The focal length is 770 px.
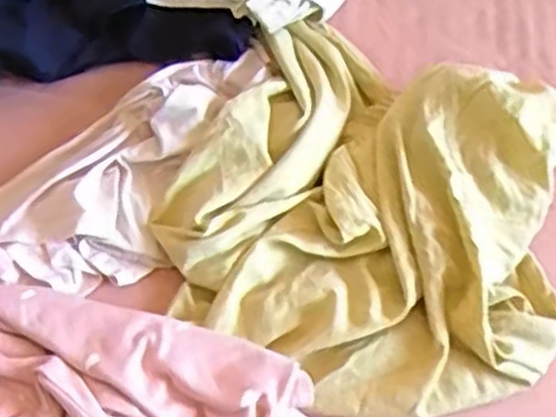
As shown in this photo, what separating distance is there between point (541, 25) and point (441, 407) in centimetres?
44.2

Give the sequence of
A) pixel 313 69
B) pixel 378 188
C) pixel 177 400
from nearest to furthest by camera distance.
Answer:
pixel 177 400 → pixel 378 188 → pixel 313 69

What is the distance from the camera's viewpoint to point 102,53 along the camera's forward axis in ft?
2.341

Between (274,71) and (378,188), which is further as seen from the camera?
(274,71)

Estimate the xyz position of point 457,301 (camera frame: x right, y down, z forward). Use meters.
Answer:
(0.125, 0.067, 0.589)

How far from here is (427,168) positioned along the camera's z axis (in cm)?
62.7

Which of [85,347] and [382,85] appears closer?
[85,347]

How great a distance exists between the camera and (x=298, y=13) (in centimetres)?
72.5

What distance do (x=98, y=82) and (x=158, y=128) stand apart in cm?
11.1

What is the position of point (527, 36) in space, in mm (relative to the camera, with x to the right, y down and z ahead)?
(240, -171, 829)

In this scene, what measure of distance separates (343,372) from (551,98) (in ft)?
0.912

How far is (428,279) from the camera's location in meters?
0.584

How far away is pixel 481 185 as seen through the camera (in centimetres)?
64.6

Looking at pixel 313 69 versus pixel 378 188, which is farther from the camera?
pixel 313 69

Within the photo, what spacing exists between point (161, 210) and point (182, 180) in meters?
0.030

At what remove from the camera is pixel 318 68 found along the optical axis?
2.289 feet

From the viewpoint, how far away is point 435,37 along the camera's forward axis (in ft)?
2.649

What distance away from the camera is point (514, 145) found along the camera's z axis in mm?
639

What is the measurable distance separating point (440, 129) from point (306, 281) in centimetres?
16.8

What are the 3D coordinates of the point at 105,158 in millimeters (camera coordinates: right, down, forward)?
(-143, -41, 625)

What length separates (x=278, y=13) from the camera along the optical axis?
2.297 feet

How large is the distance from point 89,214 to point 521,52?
46.6 cm

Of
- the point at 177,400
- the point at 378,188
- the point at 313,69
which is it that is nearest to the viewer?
the point at 177,400
